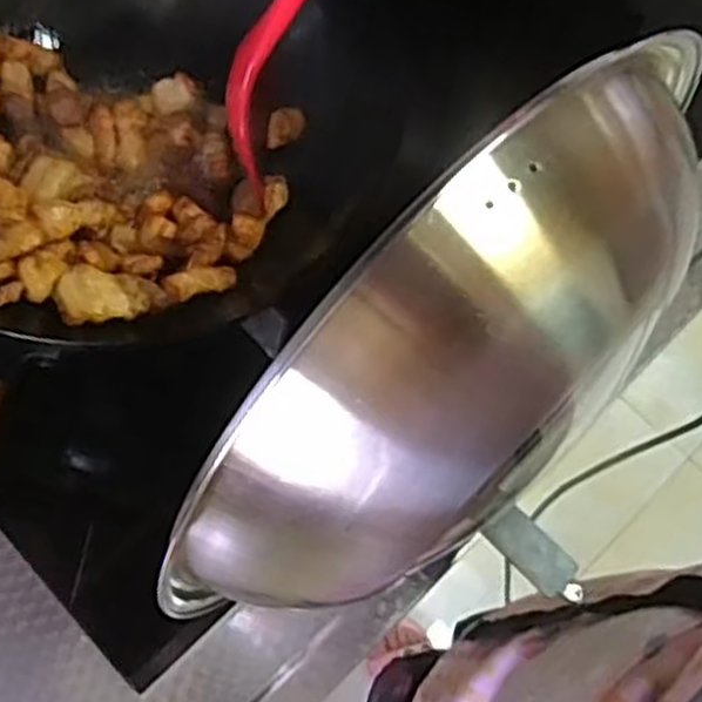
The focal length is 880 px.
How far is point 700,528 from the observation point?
4.540 ft

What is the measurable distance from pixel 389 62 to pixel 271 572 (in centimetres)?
54.5

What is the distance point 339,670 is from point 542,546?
0.447 ft

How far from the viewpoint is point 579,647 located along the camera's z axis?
460 millimetres

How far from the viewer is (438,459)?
1.114 feet

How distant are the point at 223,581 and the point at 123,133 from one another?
0.995ft

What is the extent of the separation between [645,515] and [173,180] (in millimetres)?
1055

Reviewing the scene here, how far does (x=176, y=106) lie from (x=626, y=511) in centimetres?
104.2

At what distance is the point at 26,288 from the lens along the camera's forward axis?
1.518 feet

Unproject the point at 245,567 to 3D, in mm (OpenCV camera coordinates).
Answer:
(-44, 87, 351)

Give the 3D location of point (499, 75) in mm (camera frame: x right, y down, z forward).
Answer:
(123, -239, 793)

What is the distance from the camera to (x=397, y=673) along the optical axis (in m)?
0.90

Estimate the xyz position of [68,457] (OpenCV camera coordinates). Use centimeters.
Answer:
(-21.8, 8.1, 64.7)

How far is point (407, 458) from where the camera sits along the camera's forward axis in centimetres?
33.7

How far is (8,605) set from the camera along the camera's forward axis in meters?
0.49

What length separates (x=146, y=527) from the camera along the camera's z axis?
2.141 feet

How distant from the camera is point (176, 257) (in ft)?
1.65
